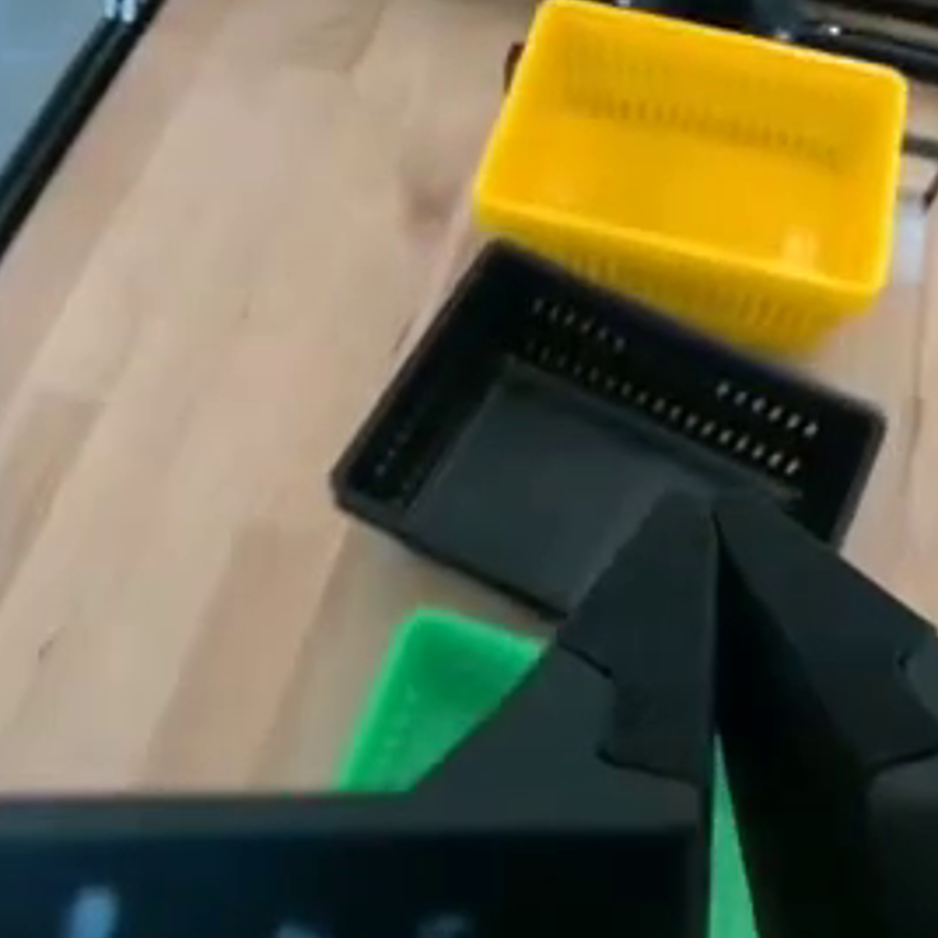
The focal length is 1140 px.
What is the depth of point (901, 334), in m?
0.669
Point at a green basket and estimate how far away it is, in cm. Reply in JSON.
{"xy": [460, 659], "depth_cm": 33.7}
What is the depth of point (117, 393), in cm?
60.6
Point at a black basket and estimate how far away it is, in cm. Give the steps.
Position in the image: (561, 411)
Opposite edges: (542, 608), (670, 320)
Size in pixels = √((670 − 542)² + (608 − 320)²) = 315 px
Real size ≈ 11.2 cm
Depth = focal length × real size / size in pixels = 1140 × 11.2 / 315 = 40.5 cm
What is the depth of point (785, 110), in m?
0.487
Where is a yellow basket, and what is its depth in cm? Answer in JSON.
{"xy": [694, 145], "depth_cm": 50.9}
